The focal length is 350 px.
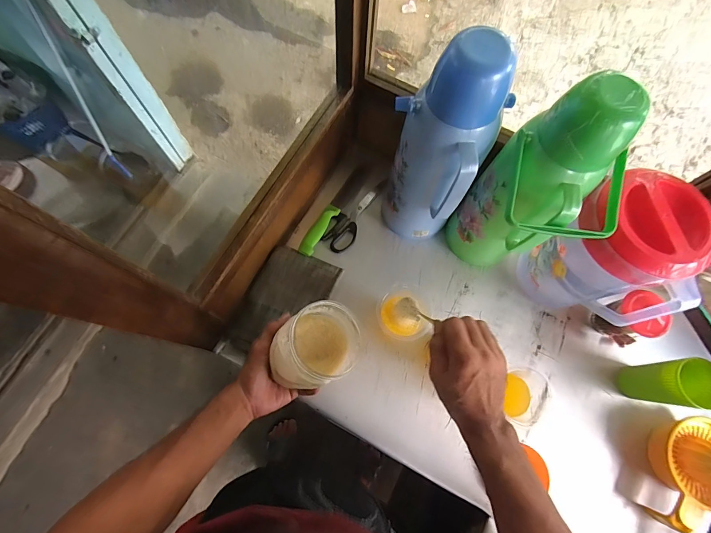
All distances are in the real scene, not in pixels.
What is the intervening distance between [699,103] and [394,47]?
1.668 meters

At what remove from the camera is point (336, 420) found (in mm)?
608

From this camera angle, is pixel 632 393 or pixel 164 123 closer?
pixel 632 393

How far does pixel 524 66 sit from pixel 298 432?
2236 mm

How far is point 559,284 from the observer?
2.021 ft

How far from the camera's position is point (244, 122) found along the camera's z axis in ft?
6.417

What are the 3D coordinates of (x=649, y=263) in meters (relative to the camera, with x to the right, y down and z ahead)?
(0.377, -0.004, 0.447)

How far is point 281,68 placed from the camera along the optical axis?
2089 millimetres

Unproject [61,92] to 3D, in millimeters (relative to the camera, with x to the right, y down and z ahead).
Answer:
(-1463, -863, 1737)

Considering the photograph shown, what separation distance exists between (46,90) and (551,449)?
243.0cm

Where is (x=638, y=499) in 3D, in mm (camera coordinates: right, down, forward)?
(479, 395, 591)

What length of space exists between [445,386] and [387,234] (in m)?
0.372

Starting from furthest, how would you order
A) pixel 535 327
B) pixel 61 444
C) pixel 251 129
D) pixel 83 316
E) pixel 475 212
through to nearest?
1. pixel 251 129
2. pixel 61 444
3. pixel 535 327
4. pixel 475 212
5. pixel 83 316

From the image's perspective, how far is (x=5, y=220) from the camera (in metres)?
0.212

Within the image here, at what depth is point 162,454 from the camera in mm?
412

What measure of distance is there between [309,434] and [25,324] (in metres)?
1.311

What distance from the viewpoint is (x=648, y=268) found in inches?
17.90

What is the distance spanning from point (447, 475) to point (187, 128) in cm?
197.1

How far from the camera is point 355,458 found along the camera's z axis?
4.213 ft

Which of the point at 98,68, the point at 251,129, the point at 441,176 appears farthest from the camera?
the point at 251,129

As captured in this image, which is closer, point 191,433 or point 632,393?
point 191,433

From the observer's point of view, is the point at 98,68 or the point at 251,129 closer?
the point at 98,68

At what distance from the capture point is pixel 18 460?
133.5 centimetres
